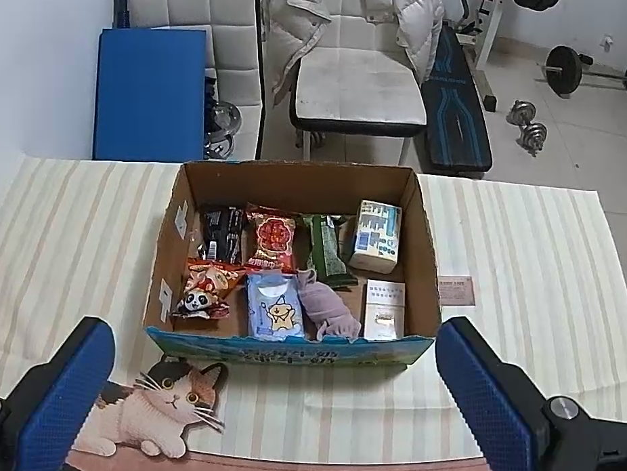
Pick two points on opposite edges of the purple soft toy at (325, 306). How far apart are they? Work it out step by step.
Actual size ≈ 5.3 cm
Endpoints: (304, 315), (342, 299)
Apparent size = √((342 - 304)² + (315 - 299)²) = 41 px
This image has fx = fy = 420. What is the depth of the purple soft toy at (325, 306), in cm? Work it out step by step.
Depth = focal length · actual size / apparent size = 420 · 5.3 / 41 = 54.3 cm
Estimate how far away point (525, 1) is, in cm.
153.8
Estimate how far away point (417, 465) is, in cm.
42.9
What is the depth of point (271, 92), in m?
1.58
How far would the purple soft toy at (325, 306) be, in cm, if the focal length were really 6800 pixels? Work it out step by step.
Depth = focal length · actual size / apparent size = 6800 · 5.3 / 41 = 879.0 cm
